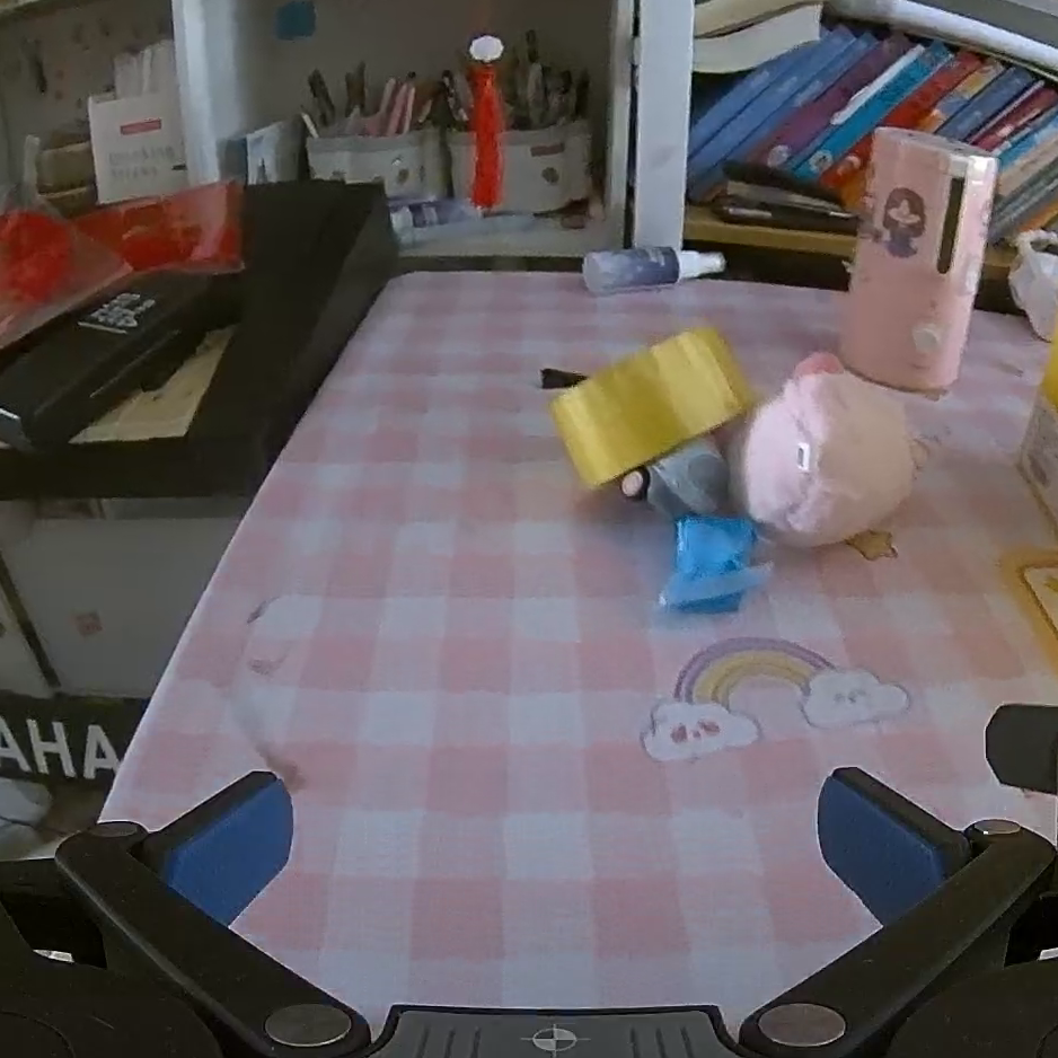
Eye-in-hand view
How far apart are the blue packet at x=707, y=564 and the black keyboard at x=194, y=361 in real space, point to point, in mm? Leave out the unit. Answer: 354
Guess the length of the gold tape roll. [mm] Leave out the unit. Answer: 86
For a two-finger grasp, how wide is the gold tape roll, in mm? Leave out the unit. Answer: 46
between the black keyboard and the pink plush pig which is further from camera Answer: black keyboard
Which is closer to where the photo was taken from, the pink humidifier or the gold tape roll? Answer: gold tape roll
